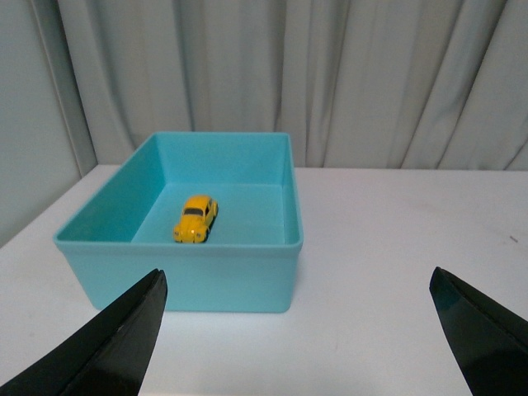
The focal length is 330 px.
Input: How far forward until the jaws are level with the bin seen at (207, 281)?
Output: 17.8 centimeters.
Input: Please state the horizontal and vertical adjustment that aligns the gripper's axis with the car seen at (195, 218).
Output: Left by 10.3 centimeters and down by 17.9 centimeters.
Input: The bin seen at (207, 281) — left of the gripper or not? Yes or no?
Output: Yes.
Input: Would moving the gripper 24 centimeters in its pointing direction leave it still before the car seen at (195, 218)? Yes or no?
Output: Yes.
